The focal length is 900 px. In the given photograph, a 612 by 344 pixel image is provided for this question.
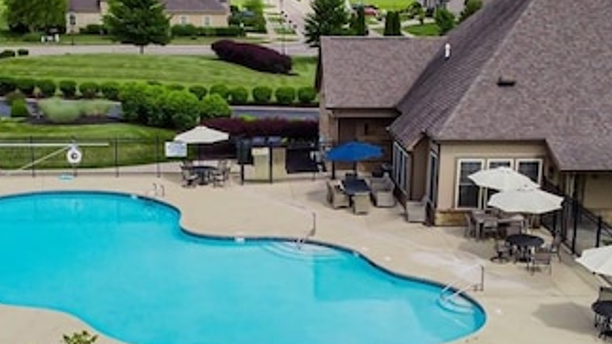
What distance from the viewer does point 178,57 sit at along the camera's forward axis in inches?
2913

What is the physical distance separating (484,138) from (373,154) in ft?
16.8

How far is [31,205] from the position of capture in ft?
106

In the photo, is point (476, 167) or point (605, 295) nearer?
point (605, 295)

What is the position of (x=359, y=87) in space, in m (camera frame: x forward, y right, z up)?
(34.52, 2.03, 3.18)

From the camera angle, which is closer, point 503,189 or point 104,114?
point 503,189

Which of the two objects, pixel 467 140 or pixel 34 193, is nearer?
pixel 467 140

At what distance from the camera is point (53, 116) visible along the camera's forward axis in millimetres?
43512

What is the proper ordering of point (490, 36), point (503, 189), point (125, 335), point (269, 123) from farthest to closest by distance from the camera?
point (269, 123)
point (490, 36)
point (503, 189)
point (125, 335)

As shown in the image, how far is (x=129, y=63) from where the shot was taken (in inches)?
2743

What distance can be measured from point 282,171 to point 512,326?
50.3 feet

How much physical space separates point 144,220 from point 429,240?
33.4ft

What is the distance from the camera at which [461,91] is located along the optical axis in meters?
29.2

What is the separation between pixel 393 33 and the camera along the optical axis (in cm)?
7345

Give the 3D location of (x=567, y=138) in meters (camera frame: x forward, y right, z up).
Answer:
(27.91, 7.97, 0.99)

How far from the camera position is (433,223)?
94.0 feet

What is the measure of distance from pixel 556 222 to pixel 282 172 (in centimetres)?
1161

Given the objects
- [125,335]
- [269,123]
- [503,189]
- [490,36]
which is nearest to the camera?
[125,335]

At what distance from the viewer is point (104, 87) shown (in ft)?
184

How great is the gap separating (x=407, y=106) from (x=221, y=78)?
35.0 m

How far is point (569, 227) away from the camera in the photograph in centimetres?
2717

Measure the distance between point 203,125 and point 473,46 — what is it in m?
12.5

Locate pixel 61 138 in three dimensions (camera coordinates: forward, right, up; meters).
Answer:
(39.37, -10.85, 1.47)
